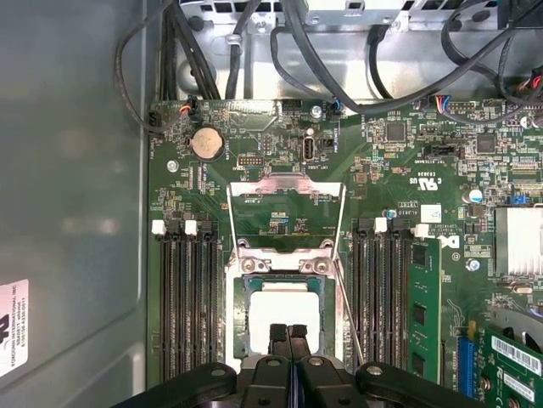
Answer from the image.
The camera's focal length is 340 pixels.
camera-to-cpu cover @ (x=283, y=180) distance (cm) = 21.9
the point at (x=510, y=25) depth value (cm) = 17.2
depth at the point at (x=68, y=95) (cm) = 14.3
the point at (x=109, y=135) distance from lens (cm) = 17.9
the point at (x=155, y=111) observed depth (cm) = 21.7
